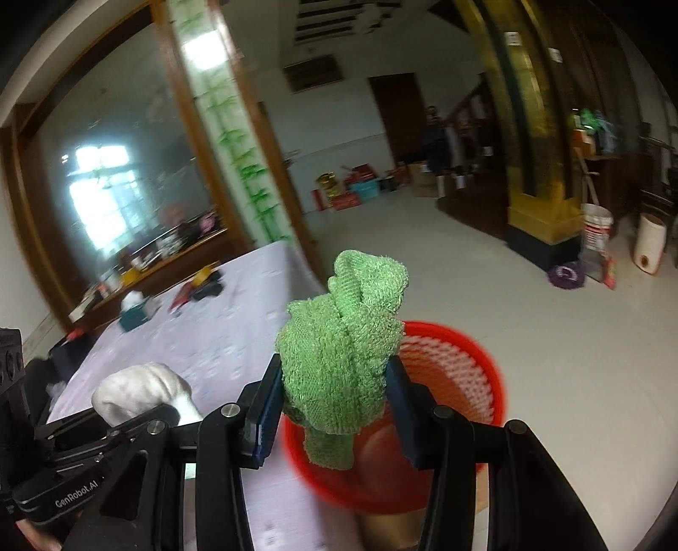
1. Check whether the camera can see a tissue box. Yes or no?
Yes.
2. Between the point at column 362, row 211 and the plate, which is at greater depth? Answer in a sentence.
This photo doesn't show any plate.
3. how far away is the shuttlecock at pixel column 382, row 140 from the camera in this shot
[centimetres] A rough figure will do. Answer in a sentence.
I don't see any shuttlecock in this image.
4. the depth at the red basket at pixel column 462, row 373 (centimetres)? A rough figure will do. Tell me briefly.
Roughly 25 cm from the viewpoint.
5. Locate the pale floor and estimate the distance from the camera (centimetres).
column 551, row 339, 96 cm
